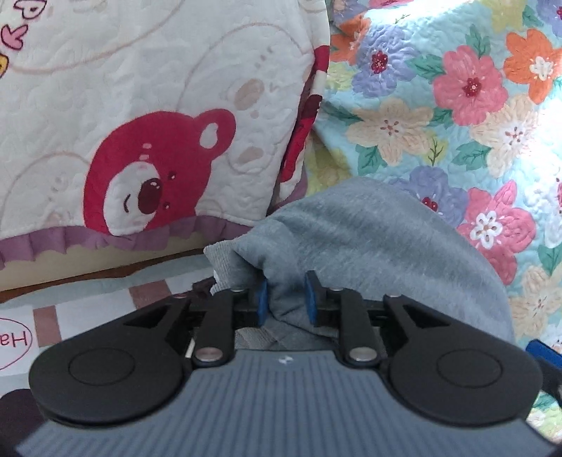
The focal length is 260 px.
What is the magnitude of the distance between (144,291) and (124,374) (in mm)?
372

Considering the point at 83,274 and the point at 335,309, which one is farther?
the point at 83,274

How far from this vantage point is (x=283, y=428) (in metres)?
0.04

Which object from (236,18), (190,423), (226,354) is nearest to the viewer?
(190,423)

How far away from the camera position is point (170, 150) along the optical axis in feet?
0.98

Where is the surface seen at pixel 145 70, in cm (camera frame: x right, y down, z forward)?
(-15.0, -16.4, 22.1)

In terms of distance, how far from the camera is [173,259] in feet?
1.43

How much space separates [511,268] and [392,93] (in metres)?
0.30

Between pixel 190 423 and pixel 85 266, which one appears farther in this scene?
pixel 85 266

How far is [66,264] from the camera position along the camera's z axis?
29.4 centimetres

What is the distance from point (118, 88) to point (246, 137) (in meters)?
0.19

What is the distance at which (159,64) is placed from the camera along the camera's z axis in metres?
0.23

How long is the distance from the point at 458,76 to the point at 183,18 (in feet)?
1.29

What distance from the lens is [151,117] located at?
0.26 metres

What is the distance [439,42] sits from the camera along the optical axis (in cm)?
28.6

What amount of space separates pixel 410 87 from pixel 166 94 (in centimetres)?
34.5

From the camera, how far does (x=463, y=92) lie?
0.31 metres

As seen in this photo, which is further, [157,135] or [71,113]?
[157,135]

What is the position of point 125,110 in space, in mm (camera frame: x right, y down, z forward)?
(-176, -124, 234)

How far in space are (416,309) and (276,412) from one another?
6.2 centimetres

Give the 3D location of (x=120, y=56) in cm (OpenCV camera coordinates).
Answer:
(-16.9, -17.0, 19.0)

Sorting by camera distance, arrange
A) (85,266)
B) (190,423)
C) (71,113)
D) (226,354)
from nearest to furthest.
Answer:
(190,423) < (226,354) < (71,113) < (85,266)

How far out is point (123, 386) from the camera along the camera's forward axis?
0.04m
